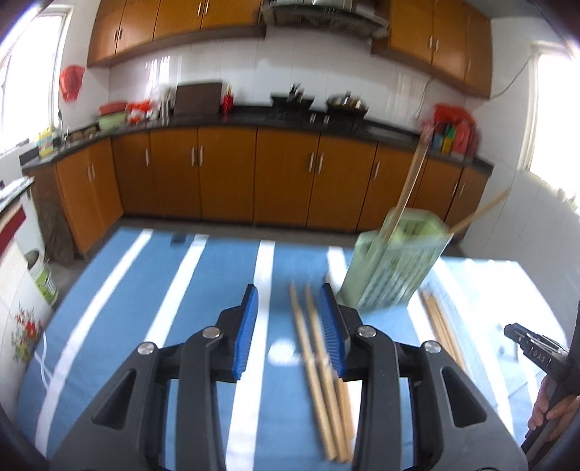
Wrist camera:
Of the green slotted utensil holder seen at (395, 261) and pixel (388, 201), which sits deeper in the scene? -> pixel (388, 201)
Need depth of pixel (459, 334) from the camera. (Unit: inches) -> 10.9 inches
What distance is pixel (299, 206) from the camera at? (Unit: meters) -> 1.512 meters
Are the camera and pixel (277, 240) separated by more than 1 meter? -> yes
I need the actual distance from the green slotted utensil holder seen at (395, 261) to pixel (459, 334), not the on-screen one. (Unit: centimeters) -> 22.1 centimeters
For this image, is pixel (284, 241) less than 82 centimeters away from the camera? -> no
